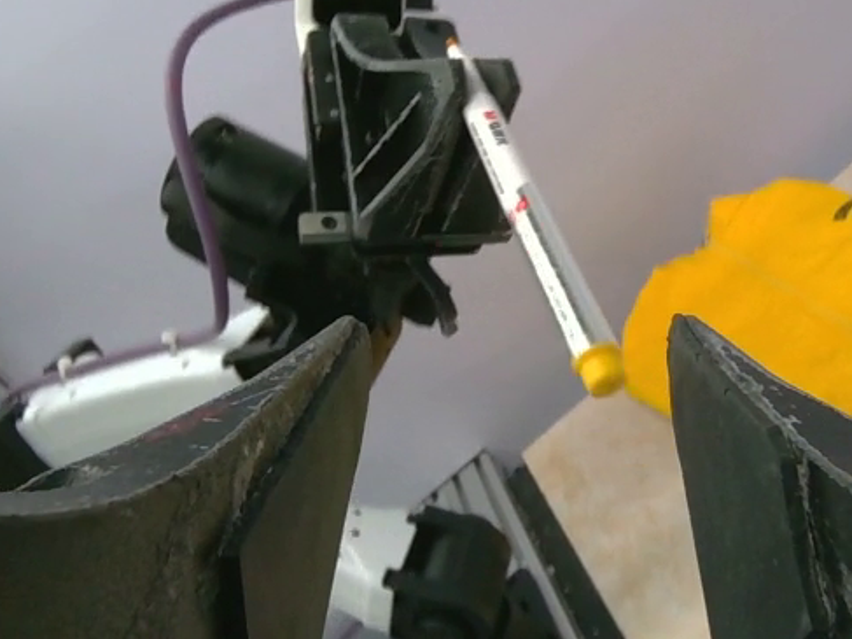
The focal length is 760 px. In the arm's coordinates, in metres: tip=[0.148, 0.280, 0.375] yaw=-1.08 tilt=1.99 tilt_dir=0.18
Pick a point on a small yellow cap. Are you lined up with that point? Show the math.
Small yellow cap: at (599, 363)
Where the gripper would land if lowered vertically: (570, 396)
Error right in the picture: about 0.009 m
Error up in the picture: about 0.003 m
Picture right, in the arm's axes = (cos(yaw), sin(yaw)) = (cos(-1.08), sin(-1.08)) = (0.471, -0.882)
Picture up, in the arm's axes = (-sin(yaw), cos(yaw)) = (0.882, 0.471)
Move = error right * picture right + error up * picture up = 0.009 * (0.471, -0.882) + 0.003 * (0.882, 0.471) = (0.007, -0.007) m
Goal = tip + move = (0.148, 0.280) + (0.007, -0.007) = (0.155, 0.273) m
Distance to move = sqrt(0.007^2 + (-0.007)^2) = 0.010 m
Lined up (within 0.02 m)? 0.010 < 0.02, so yes
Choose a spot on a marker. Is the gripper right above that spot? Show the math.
Marker: at (558, 273)
Where the gripper would land if lowered vertically: (570, 396)
Error right in the picture: about 0.008 m
Error up in the picture: about 0.023 m
Picture right, in the arm's axes = (cos(yaw), sin(yaw)) = (cos(-1.08), sin(-1.08)) = (0.471, -0.882)
Picture up, in the arm's axes = (-sin(yaw), cos(yaw)) = (0.882, 0.471)
Move = error right * picture right + error up * picture up = 0.008 * (0.471, -0.882) + 0.023 * (0.882, 0.471) = (0.024, 0.004) m
Goal = tip + move = (0.148, 0.280) + (0.024, 0.004) = (0.172, 0.284) m
Distance to move = sqrt(0.024^2 + 0.004^2) = 0.024 m
Lined up (within 0.02 m)? 0.024 >= 0.02, so no
